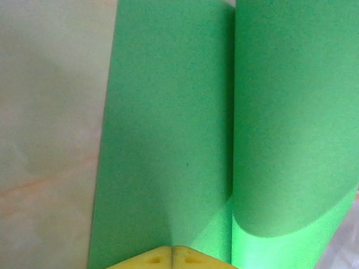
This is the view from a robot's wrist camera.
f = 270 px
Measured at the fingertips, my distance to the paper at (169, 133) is 4.0 centimeters.
